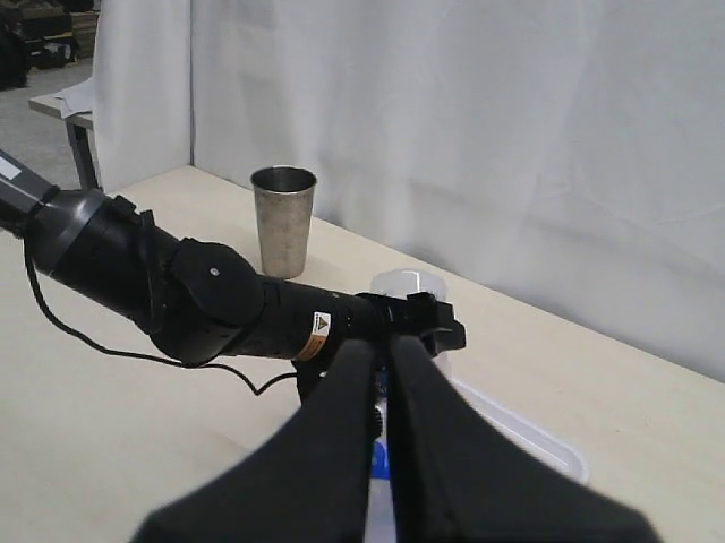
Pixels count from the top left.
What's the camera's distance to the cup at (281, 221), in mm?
Somewhere near 757 mm.

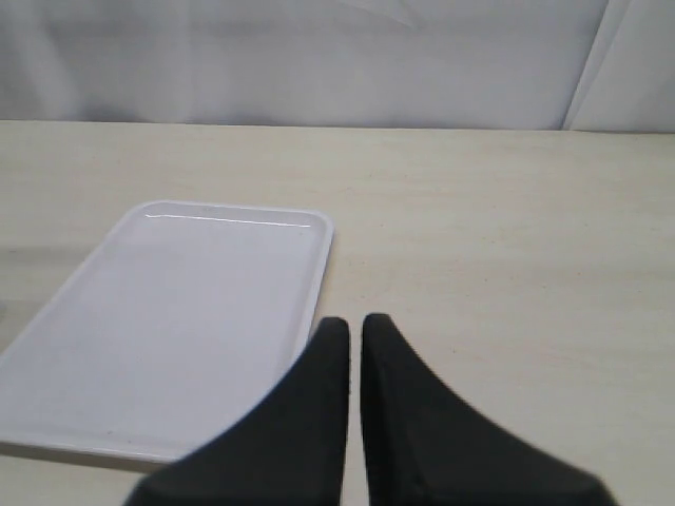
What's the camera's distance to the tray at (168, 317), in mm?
Somewhere near 401 mm.

